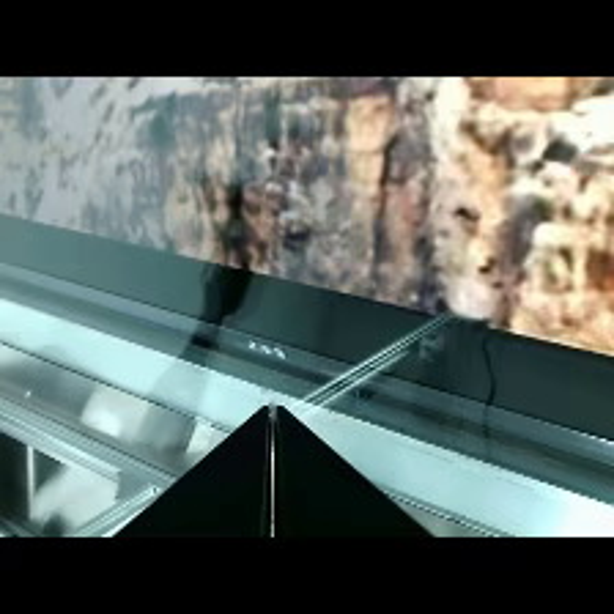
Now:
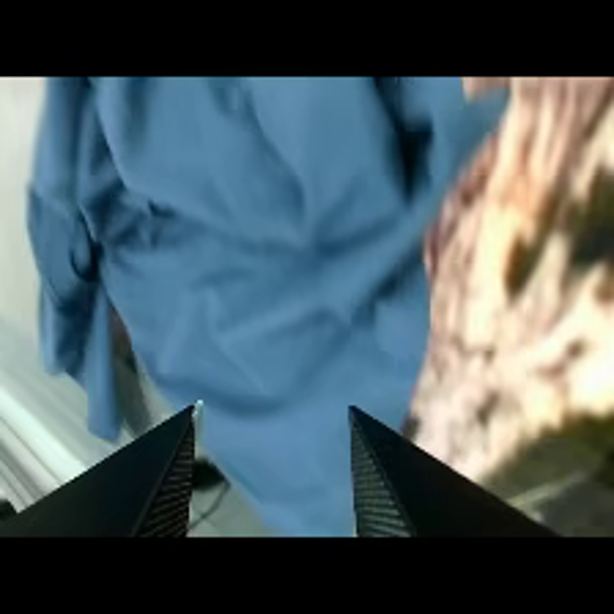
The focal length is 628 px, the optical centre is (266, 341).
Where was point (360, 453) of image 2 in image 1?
on the gripper
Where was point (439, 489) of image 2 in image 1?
on the gripper
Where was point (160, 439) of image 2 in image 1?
on the gripper
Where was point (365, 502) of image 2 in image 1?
on the gripper
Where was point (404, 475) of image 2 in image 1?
on the gripper
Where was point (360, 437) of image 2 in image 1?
on the gripper
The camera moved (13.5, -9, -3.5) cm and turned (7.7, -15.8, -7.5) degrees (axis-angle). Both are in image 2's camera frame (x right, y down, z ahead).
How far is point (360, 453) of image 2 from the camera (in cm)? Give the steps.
Same point in image 1: it moves with the camera, so can't triangulate
Estimated depth ≈ 17.5 cm
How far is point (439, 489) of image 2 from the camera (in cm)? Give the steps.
Same point in image 1: it moves with the camera, so can't triangulate
Estimated depth ≈ 13.8 cm
